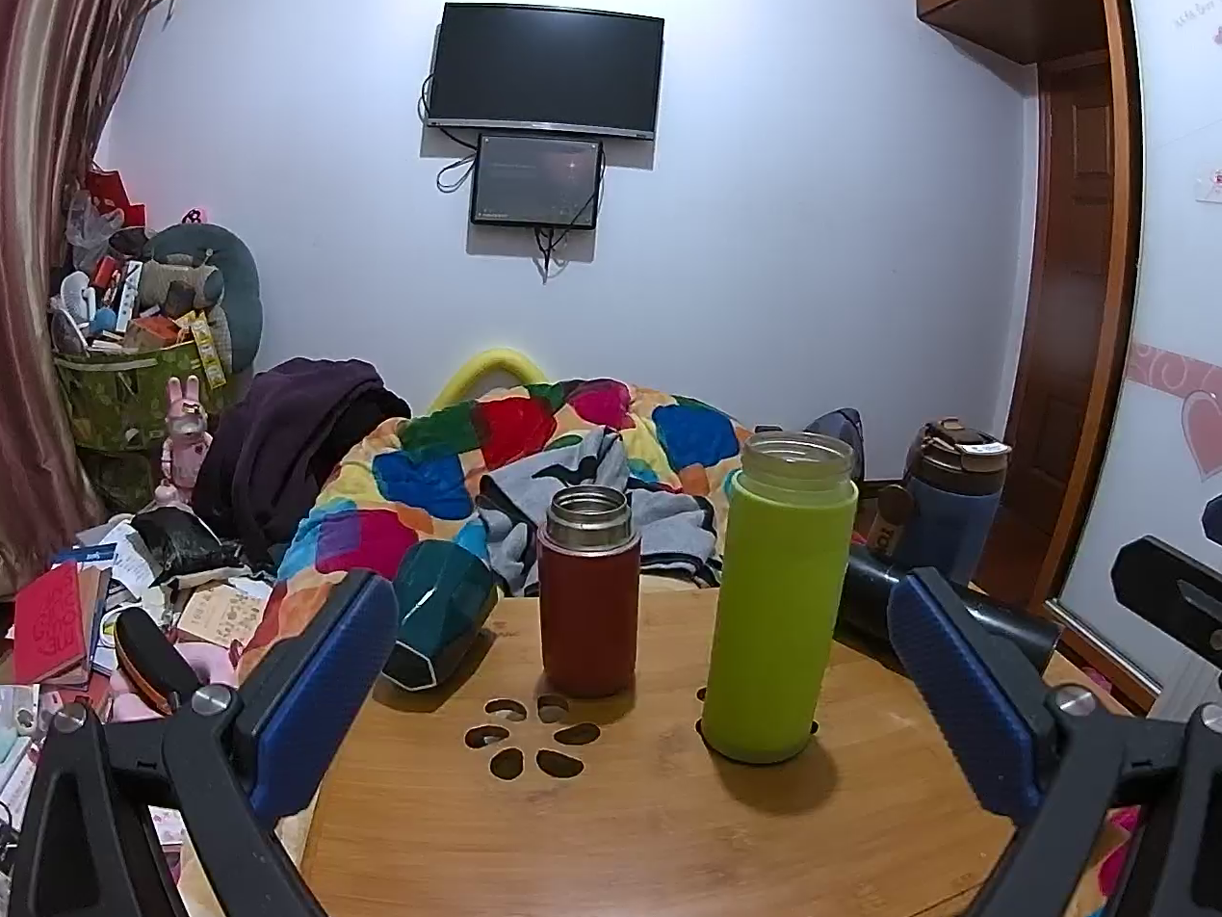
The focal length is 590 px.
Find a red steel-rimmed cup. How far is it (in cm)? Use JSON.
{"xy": [589, 590], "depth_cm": 31.8}
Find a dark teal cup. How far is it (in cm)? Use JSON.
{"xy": [438, 627], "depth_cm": 32.6}
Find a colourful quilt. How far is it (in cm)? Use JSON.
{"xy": [544, 437], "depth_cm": 97.0}
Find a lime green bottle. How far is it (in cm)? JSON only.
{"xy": [777, 598], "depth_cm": 26.1}
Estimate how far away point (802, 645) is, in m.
0.27
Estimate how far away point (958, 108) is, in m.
2.01
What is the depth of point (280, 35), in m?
1.47
